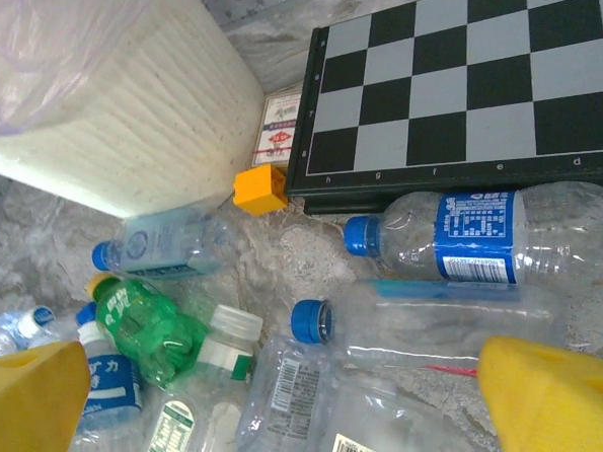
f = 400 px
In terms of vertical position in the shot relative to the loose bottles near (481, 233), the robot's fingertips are further down.
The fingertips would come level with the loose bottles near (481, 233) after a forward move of 0.125 metres.
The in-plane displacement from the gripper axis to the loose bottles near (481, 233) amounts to 0.113 metres to the right and 0.035 metres down.
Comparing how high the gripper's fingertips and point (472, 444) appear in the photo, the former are higher.
